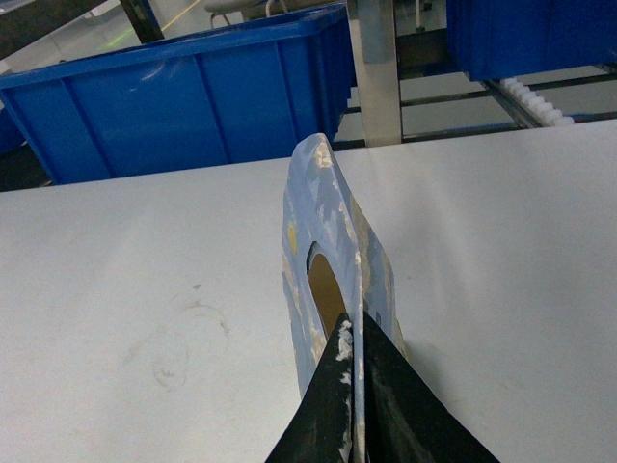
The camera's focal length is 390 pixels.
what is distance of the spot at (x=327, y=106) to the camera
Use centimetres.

49.9 cm.

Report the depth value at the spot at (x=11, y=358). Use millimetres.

314 mm.

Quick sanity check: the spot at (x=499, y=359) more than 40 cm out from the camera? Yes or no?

No.

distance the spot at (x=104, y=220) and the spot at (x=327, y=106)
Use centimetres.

30.2 cm.

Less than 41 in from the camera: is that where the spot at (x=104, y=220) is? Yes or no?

Yes.

